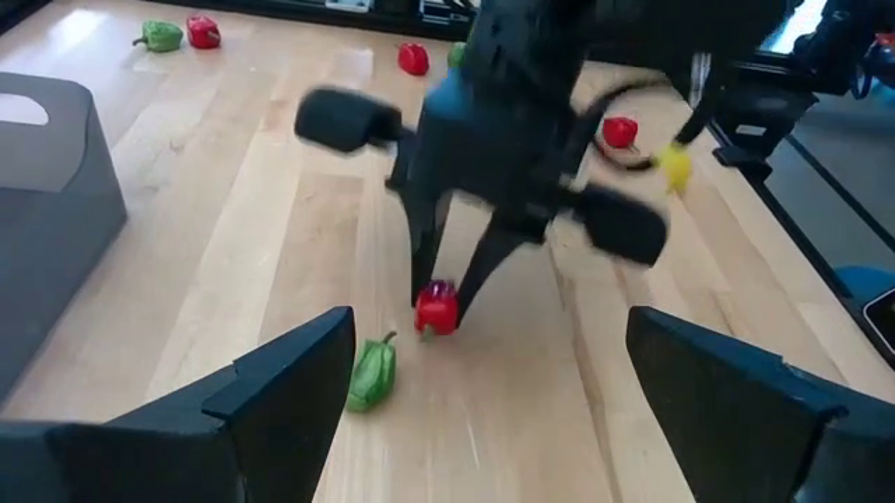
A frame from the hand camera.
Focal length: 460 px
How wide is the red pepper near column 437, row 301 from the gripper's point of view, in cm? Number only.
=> 2.3
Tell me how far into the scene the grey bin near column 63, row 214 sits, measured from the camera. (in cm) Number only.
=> 23.3
